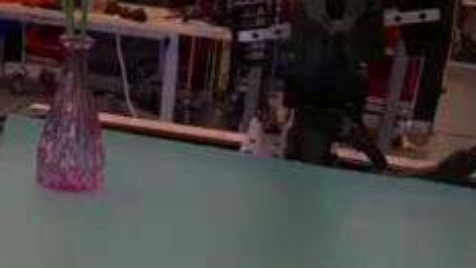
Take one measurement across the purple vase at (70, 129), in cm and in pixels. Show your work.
True size ≈ 14.8 cm
Endpoints: (70, 35), (70, 191)
Size in the image = 191 - 35 = 156 px
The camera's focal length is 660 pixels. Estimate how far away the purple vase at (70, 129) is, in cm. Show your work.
Distance = focal length * true size / size in the image = 660 * 14.8 / 156 = 62.6 cm
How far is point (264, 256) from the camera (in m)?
0.559
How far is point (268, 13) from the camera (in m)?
0.593
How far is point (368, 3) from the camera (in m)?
0.562
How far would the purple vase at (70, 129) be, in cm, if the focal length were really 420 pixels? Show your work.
Distance = focal length * true size / size in the image = 420 * 14.8 / 156 = 39.8 cm
